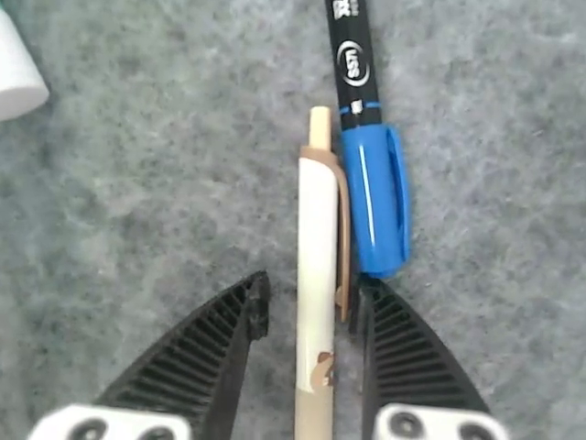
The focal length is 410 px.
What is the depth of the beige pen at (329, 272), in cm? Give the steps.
Actual span ~ 1.8 cm
Endpoints: (296, 272), (349, 273)
Span in pixels = sqrt((349 - 296)**2 + (273 - 272)**2) = 53 px
Distance from the camera = focal length * actual span / span in pixels = 410 * 1.8 / 53 = 13.9 cm
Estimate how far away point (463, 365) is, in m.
0.147
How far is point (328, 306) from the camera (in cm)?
13.7
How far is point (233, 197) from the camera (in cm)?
14.7
